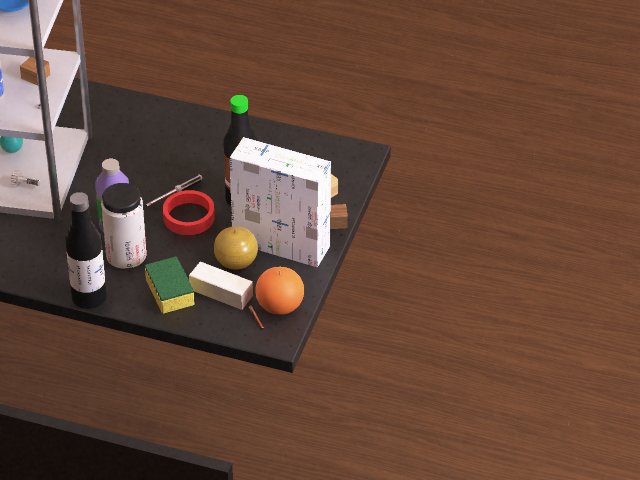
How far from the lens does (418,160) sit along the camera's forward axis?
5.060 metres

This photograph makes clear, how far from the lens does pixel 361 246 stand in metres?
4.839

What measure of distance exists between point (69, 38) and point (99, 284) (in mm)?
2027

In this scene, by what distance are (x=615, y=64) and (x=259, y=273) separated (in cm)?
202.8

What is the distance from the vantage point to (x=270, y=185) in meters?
3.500

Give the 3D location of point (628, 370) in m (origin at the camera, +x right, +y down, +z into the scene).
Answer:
(0.687, 0.291, 4.558)

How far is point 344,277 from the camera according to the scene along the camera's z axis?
4764mm

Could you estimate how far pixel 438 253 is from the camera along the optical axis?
4823mm

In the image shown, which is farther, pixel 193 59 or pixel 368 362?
pixel 193 59

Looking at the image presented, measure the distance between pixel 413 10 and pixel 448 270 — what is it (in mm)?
992

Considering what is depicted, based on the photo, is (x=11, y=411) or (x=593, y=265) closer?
(x=11, y=411)

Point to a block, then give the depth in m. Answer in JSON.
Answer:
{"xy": [221, 285], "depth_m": 3.505}

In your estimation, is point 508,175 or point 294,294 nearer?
point 294,294

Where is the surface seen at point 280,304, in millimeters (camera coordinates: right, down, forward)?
(-67, 109, 3461)

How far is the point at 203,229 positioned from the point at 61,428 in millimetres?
595

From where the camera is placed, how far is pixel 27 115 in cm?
357.3

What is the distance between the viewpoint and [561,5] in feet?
18.091

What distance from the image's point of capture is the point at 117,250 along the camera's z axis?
3.549 meters
